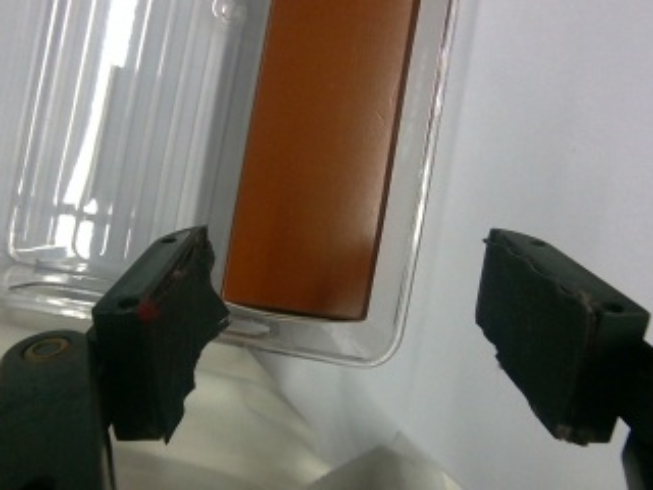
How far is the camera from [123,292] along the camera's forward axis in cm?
7.3

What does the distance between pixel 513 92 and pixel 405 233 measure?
3.38 inches

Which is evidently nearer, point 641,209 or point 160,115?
point 160,115

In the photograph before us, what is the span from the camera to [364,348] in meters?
0.210

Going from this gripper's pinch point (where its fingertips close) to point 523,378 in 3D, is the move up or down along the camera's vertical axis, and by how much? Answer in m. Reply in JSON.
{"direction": "down", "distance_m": 0.018}

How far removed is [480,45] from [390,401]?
174 mm

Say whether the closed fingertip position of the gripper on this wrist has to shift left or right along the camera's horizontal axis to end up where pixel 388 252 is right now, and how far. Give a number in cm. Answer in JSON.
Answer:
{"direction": "right", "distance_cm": 2.5}

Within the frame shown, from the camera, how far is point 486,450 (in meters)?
0.218

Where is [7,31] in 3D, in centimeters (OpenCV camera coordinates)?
(-14.0, -9.4, 18.6)

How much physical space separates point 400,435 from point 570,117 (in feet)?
0.571

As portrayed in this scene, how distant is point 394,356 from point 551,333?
0.137 metres

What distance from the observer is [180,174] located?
0.646 ft

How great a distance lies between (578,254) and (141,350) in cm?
21.6

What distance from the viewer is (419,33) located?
0.688 feet

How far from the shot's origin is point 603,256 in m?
0.223

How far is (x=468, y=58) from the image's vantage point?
0.213 m

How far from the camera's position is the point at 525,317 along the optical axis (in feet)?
0.285

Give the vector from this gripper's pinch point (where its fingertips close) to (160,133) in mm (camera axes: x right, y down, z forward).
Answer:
(-79, -58, 82)

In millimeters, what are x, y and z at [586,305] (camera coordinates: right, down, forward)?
(41, 10, 72)

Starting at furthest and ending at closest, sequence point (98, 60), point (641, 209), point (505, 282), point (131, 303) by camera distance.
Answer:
point (641, 209) → point (98, 60) → point (505, 282) → point (131, 303)

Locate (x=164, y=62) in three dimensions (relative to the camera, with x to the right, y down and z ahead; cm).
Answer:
(-7.3, -8.2, 19.5)

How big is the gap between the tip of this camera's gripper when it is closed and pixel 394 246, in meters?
0.101

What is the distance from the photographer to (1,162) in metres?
0.187

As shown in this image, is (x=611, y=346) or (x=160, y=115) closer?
(x=611, y=346)

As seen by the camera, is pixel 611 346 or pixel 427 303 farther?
pixel 427 303

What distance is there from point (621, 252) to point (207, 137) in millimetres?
208

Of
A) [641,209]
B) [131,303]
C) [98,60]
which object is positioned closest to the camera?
[131,303]
